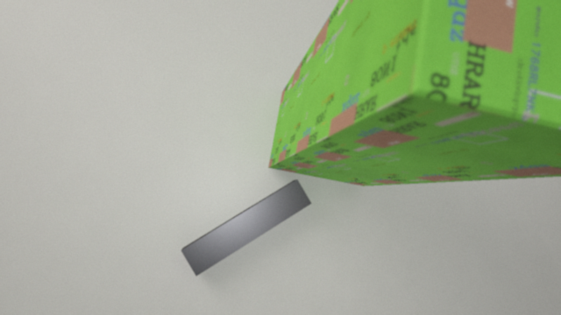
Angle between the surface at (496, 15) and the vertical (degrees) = 90
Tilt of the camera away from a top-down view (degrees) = 11
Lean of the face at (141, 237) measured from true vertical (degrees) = 90
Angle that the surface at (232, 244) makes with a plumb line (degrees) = 90
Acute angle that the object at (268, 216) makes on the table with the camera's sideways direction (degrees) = 31
